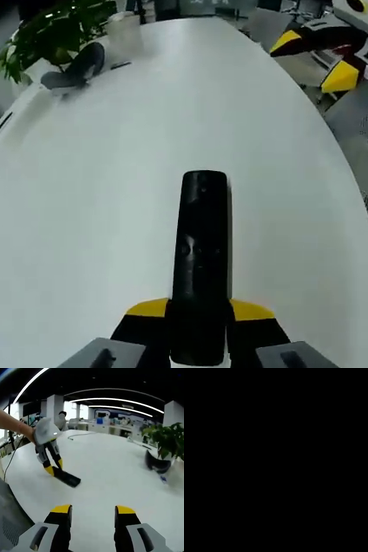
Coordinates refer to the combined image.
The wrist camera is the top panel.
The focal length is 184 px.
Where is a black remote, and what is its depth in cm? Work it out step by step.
Pixel: (202, 246)
Opposite edges: (174, 268), (230, 268)
Size in pixels = 230 − 174 = 56 px
Actual size ≈ 3.7 cm
Depth = focal length × actual size ÷ size in pixels = 184 × 3.7 ÷ 56 = 12.2 cm
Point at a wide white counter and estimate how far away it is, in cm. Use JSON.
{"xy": [71, 211], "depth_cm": 15.7}
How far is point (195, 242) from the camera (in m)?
0.119
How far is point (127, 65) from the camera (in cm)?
29.9
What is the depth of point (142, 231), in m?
0.148
